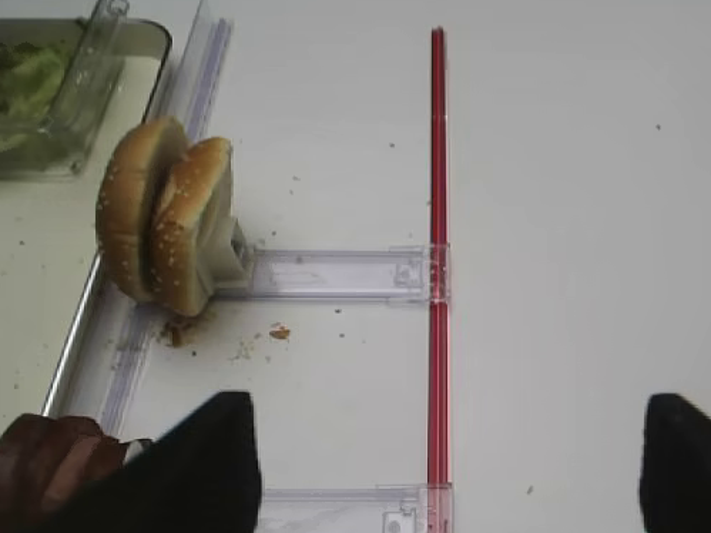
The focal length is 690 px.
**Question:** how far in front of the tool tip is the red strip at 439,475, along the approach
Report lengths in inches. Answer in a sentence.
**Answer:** Along where the gripper points, the separation between its tips and the red strip at 439,475 is 7.0 in.

